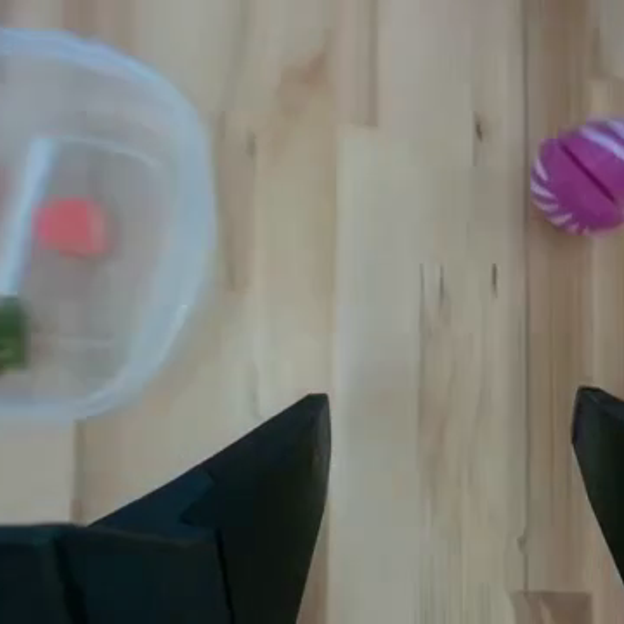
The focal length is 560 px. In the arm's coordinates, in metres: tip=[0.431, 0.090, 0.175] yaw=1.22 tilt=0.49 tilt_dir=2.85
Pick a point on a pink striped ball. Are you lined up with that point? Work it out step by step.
Pink striped ball: pixel (590, 174)
Going straight down, the gripper lands at: (430, 406)
Error right in the image ≈ 0.070 m
Error up in the image ≈ 0.101 m
Image right, in the arm's axes = (cos(yaw), sin(yaw)) = (cos(1.22), sin(1.22)) = (0.344, 0.939)
Image up, in the arm's axes = (-sin(yaw), cos(yaw)) = (-0.939, 0.344)
Move = error right · image right + error up · image up = 0.070 · (0.344, 0.939) + 0.101 · (-0.939, 0.344) = (-0.071, 0.100) m
Goal = tip + move = (0.431, 0.090) + (-0.071, 0.100) = (0.360, 0.190) m
Length of the move = √((-0.071)² + 0.100²) = 0.123 m
Lined up (within 0.02 m)? 0.123 ≥ 0.02, so no
